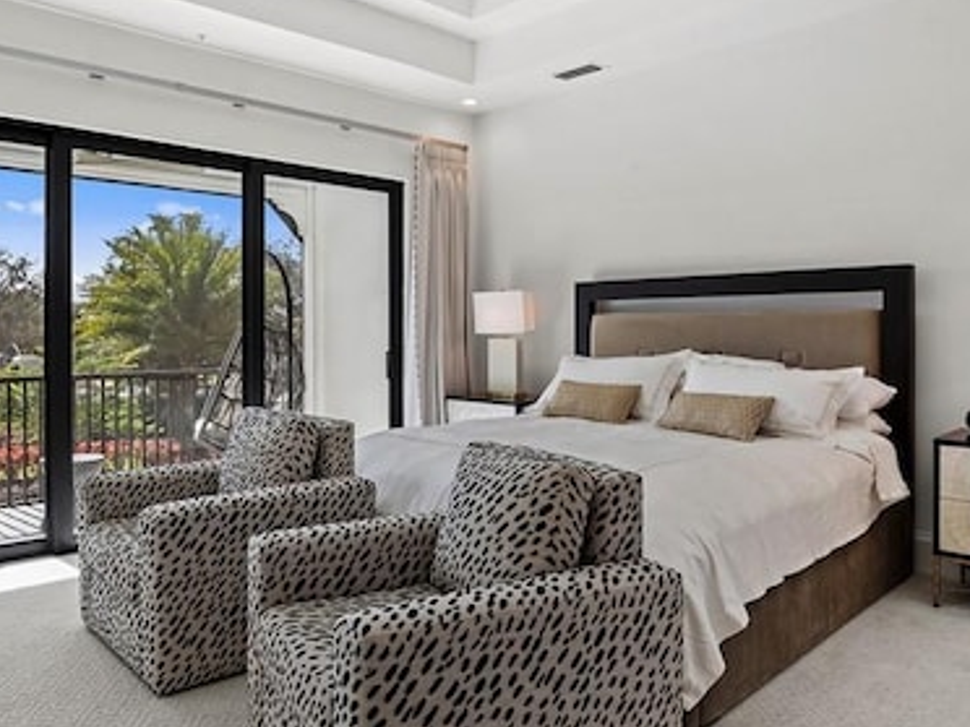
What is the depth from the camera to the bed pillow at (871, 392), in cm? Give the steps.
Edges: (845, 394), (896, 394)
Physical size parallel to the image plane: about 23.8 cm
Apparent size = 896 - 845 = 51 px
Focal length: about 820 px
Depth = focal length * physical size / apparent size = 820 * 23.8 / 51 = 382.7 cm
